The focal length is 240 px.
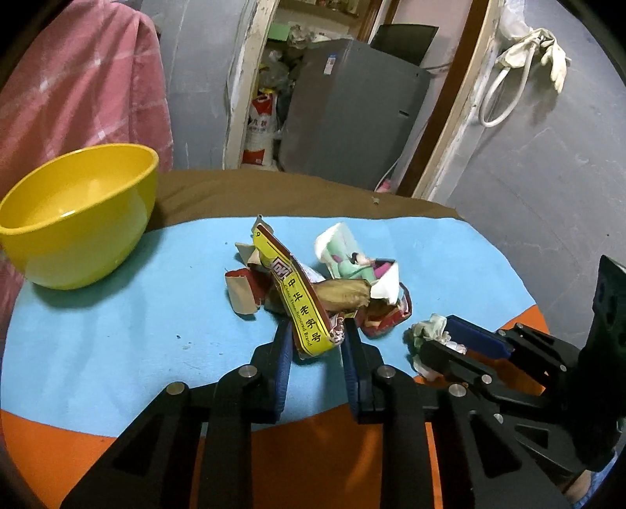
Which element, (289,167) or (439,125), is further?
(289,167)

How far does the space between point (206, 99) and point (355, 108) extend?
2.258ft

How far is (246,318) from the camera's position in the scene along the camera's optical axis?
0.442 feet

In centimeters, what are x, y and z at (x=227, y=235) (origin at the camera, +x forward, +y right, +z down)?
(16.9, -6.4, -2.1)

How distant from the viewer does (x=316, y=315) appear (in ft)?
0.351

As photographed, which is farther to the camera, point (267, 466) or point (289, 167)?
point (289, 167)

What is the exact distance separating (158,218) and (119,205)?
0.082m

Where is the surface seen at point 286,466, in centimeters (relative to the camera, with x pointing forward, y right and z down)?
(7.8, -1.2, 9.0)

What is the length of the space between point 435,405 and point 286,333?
0.233 ft

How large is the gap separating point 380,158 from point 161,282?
3.898 ft

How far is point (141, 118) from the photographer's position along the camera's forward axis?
0.927 feet

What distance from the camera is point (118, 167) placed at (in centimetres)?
14.2

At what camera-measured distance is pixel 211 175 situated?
223 mm

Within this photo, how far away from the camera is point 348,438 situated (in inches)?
3.73

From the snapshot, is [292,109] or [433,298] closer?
[433,298]

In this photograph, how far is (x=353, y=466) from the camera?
8.2 centimetres

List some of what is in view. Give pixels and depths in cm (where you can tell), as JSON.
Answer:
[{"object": "blue-and-orange cloth-covered table", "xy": [117, 345], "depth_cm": 9.3}, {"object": "plastic bowl", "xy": [76, 213]}]

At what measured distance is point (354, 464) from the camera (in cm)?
8.3
